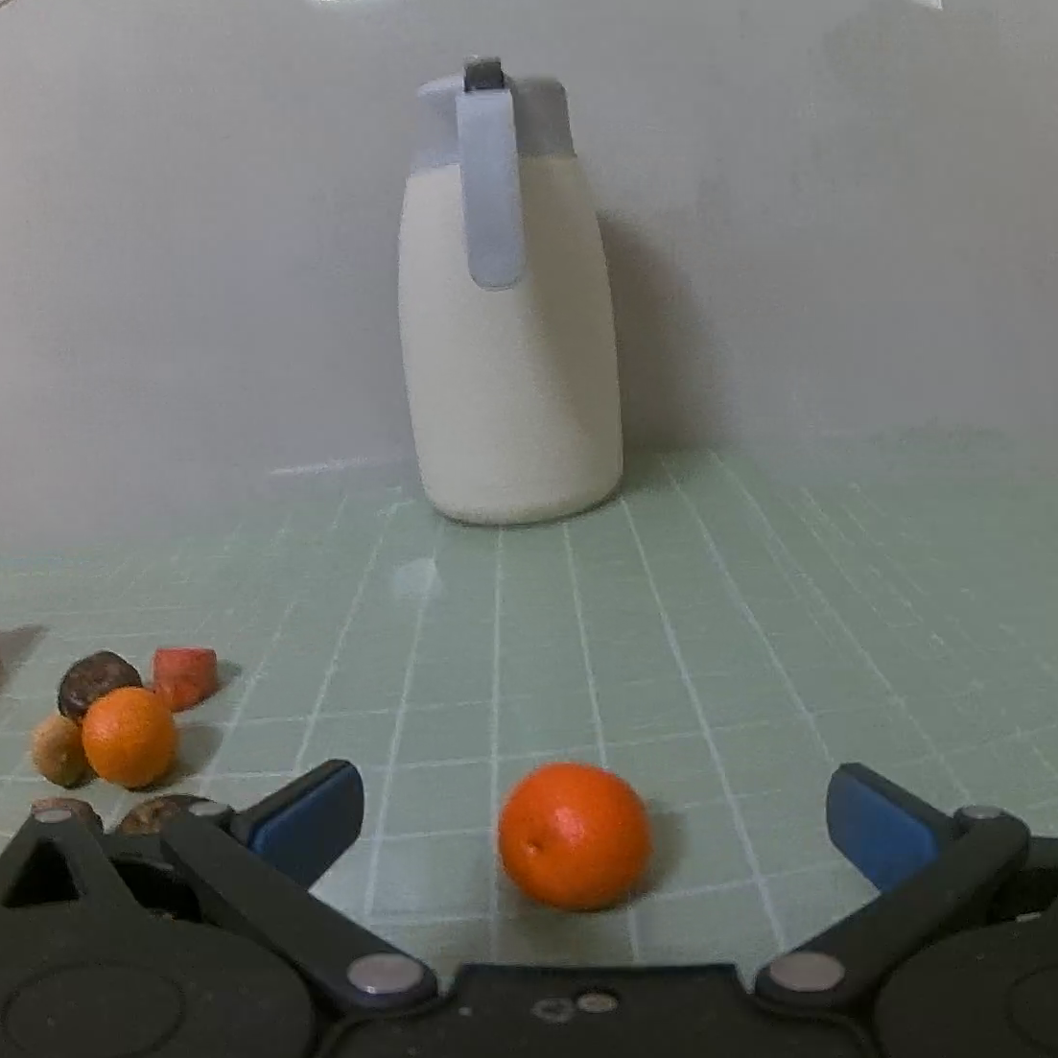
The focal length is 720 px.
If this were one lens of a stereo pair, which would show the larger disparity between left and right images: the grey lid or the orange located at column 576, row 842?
the orange

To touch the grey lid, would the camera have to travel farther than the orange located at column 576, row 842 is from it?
yes

